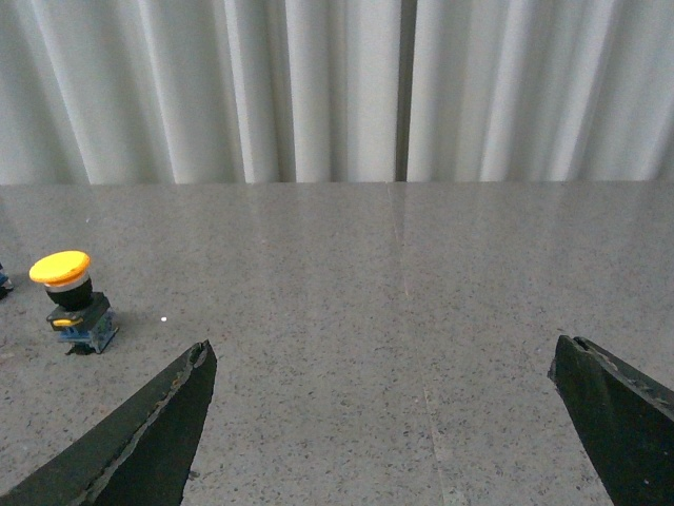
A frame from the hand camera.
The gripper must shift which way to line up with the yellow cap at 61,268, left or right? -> left
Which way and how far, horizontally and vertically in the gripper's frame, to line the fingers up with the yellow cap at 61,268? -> left: 20.3 centimeters, down: 8.3 centimeters
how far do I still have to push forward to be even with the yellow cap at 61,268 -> 17.3 centimeters
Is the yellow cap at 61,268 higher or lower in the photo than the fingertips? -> higher
